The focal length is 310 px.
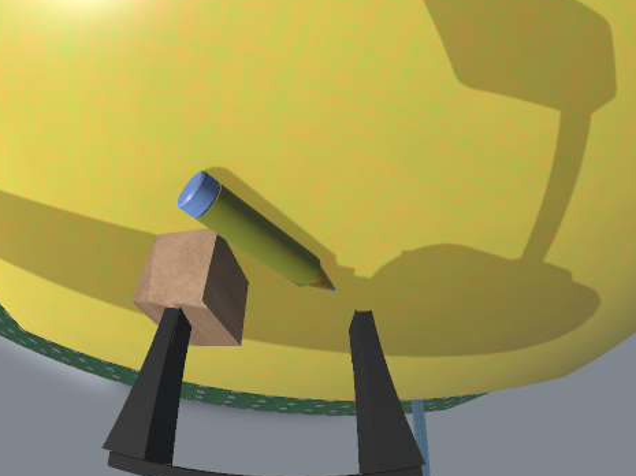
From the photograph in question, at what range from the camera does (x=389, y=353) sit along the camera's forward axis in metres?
0.26

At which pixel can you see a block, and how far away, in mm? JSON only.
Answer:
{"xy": [196, 286], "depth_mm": 112}

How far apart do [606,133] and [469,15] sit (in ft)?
0.31

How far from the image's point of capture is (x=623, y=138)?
0.317 feet

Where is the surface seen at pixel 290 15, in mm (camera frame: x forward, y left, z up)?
(70, 6, 61)

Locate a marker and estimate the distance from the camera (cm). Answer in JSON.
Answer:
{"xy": [250, 231], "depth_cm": 11.4}

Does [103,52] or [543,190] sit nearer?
[103,52]

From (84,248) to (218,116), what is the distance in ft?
0.40

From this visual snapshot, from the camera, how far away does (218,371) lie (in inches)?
11.72

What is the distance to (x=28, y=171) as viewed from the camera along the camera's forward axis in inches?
3.89

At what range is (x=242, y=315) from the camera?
14.9 centimetres

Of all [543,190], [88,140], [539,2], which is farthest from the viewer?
[543,190]

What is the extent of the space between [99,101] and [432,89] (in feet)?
0.37

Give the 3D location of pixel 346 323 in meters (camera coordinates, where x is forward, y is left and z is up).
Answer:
(0.208, -0.020, -0.058)

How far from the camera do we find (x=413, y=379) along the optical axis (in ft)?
1.12

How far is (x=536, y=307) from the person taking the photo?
21.9 centimetres

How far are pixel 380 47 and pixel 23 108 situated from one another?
0.447 ft

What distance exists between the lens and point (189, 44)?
0.07 metres

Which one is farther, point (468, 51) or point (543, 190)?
point (543, 190)
